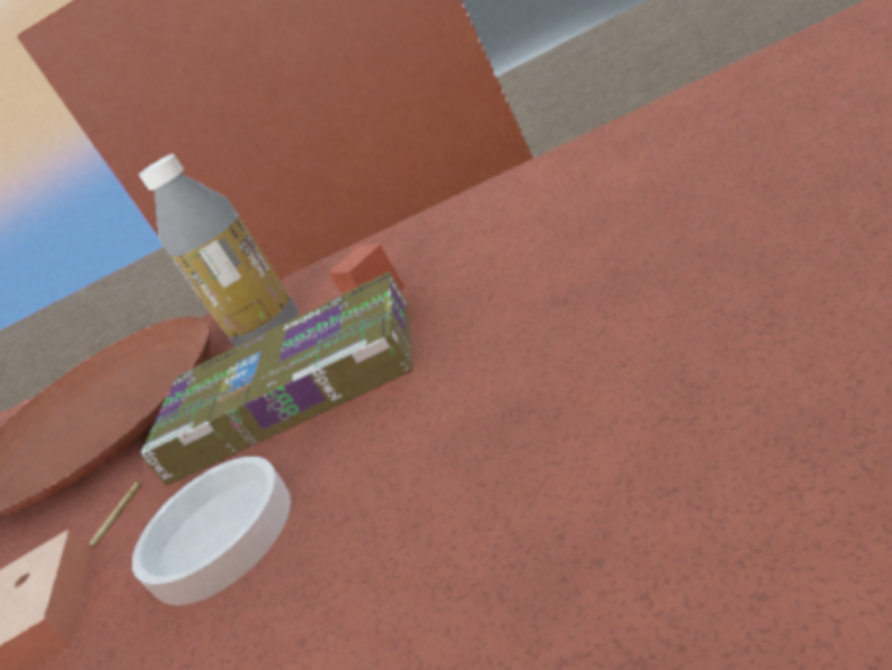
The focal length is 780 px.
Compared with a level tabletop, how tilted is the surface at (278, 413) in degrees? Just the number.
90
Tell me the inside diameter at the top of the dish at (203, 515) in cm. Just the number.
7.9
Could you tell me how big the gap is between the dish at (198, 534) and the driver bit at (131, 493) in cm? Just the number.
6.8
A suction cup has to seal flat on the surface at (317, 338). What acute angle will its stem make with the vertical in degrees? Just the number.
0
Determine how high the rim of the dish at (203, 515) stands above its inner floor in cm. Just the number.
1.4
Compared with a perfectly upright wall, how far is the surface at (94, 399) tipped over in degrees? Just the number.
90
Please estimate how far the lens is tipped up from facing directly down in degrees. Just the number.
63
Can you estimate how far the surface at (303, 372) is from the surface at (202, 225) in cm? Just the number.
17.6
